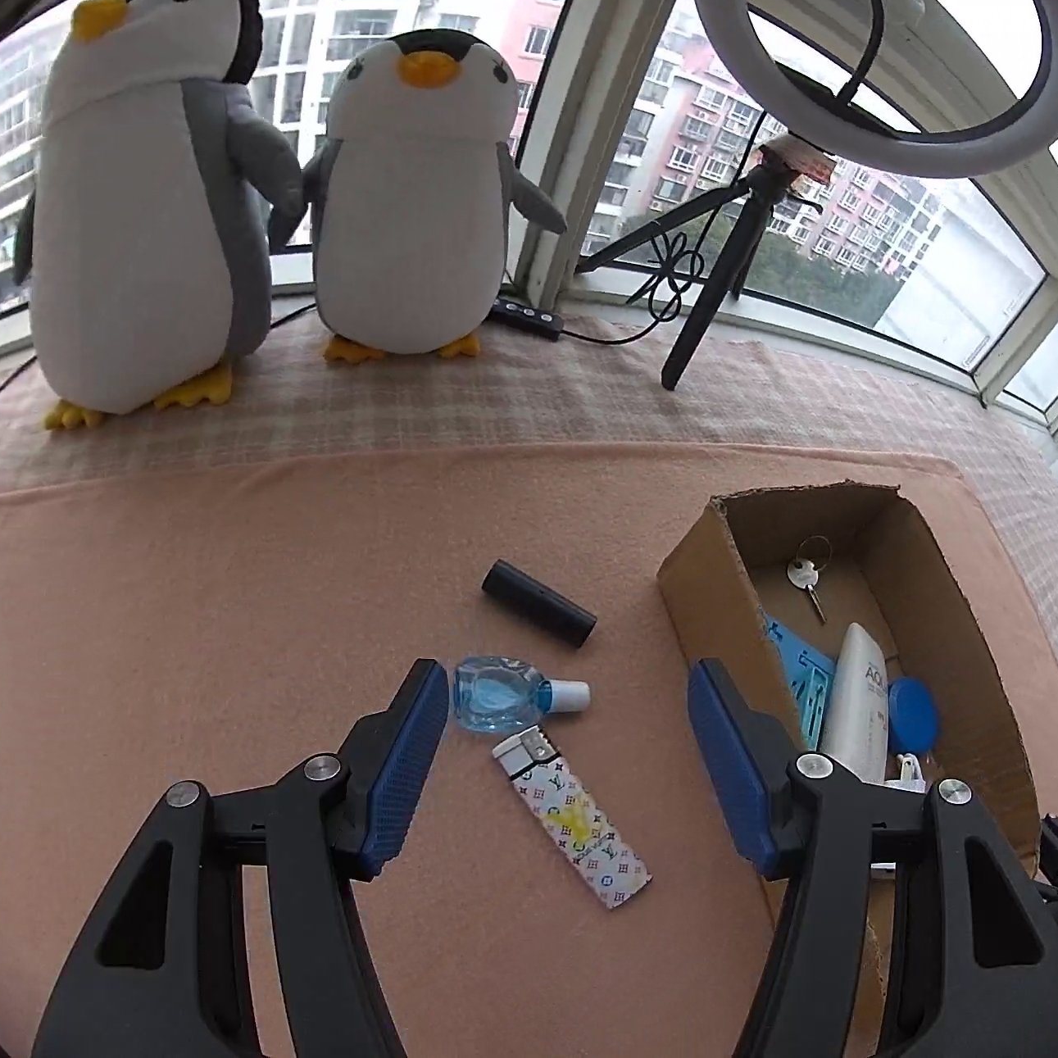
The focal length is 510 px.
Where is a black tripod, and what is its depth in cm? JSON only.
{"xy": [710, 280], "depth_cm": 31.7}
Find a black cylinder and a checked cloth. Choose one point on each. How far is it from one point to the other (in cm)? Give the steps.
Black cylinder: at (540, 604), depth ≈ 21.4 cm
Checked cloth: at (415, 403), depth ≈ 28.1 cm
Difference in the image plane ≈ 13.3 cm
Depth difference = 28.1 − 21.4 = 6.7 cm
Straight-line distance = √(difference in the image plane² + depth difference²) = √(13.3² + 6.7²) = 14.9 cm
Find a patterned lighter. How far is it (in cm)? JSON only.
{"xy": [575, 817], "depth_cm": 16.9}
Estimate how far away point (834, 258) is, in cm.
45.7
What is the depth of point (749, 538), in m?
0.243
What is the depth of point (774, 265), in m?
0.455
